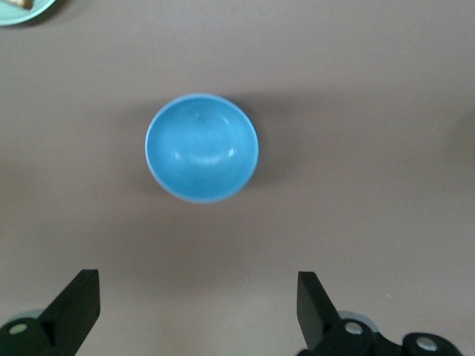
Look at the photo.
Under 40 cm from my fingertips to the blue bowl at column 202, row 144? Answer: yes
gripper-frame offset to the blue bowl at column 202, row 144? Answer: left 1.4 cm, up 4.8 cm, forward 27.6 cm
